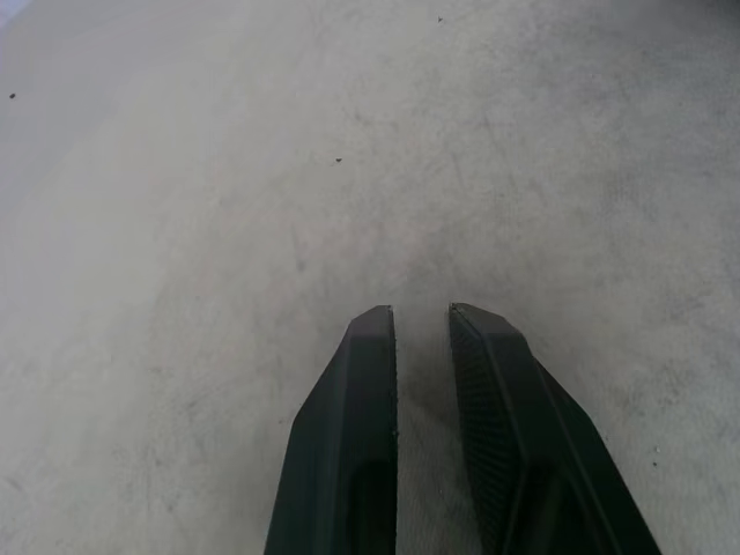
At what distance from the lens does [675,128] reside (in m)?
0.10

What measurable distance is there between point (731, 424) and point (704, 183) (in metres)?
0.05

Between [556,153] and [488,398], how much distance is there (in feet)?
0.23

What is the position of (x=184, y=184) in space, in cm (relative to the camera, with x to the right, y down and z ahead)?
(-7.3, -3.8, 17.9)

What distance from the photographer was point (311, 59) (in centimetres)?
18.0

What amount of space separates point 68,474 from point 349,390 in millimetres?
117

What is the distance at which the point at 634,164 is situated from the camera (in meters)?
0.10

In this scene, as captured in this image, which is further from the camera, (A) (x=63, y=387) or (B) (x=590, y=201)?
(A) (x=63, y=387)

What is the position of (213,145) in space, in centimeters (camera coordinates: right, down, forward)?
(-6.3, -5.5, 18.3)

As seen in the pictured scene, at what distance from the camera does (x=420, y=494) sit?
8.8 cm

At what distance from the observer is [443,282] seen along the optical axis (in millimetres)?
109

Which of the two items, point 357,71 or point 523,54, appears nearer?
point 523,54

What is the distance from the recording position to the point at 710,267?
86 mm

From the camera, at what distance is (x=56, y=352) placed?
6.54 inches

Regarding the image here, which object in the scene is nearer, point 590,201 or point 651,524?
point 651,524

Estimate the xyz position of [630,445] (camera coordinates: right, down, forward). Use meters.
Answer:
(0.046, 0.029, 0.079)

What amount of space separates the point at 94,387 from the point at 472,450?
0.13m

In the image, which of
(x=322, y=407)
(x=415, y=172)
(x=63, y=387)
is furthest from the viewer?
(x=63, y=387)

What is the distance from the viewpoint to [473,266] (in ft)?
0.35

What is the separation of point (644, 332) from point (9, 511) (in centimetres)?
18.2

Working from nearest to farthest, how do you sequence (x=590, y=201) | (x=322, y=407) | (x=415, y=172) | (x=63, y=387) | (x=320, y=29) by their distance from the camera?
(x=322, y=407), (x=590, y=201), (x=415, y=172), (x=63, y=387), (x=320, y=29)

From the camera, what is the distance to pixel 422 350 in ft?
0.34

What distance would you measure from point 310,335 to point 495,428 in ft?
0.20
